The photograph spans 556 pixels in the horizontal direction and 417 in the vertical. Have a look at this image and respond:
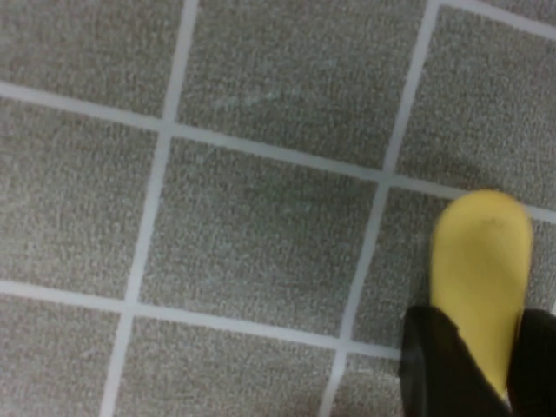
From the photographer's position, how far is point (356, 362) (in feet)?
0.409

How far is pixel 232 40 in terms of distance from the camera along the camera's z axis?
11.1 cm

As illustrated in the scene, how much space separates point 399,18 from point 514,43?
0.028 meters

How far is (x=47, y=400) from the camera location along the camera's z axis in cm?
11.5

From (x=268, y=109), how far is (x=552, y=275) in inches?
3.17

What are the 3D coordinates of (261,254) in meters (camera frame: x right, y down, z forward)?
(-0.003, 0.009, 0.118)

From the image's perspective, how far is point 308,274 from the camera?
0.120 metres

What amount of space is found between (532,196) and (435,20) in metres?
0.047

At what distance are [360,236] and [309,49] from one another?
4.3cm

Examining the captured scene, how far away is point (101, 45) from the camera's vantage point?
107mm

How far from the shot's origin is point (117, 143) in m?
0.110

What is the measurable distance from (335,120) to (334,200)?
0.018m

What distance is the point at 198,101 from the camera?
112 mm

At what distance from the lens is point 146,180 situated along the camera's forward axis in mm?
112

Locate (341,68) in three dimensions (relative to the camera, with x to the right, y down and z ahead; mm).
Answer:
(15, -32, 115)

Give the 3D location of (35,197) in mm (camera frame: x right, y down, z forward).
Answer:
(-50, -4, 110)

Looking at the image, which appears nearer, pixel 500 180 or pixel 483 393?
pixel 483 393

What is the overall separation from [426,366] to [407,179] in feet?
0.155

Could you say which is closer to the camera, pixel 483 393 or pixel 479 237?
pixel 483 393

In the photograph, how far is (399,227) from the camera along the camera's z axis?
12.2 cm

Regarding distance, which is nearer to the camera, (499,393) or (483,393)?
(483,393)
